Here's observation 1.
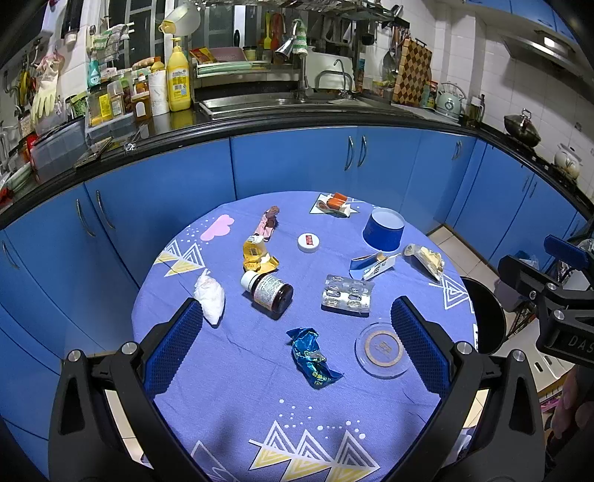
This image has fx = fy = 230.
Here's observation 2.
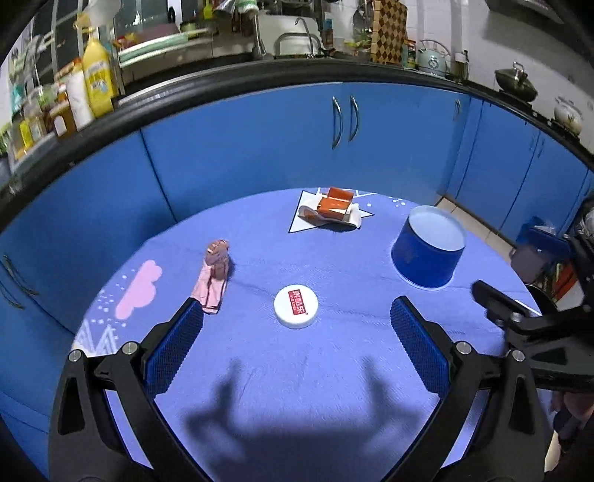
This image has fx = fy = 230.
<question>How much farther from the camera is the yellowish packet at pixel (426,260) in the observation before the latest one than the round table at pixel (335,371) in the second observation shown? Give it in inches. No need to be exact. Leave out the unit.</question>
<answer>8</answer>
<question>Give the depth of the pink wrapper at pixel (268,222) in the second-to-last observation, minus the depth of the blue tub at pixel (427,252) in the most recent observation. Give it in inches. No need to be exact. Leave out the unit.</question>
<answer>10</answer>
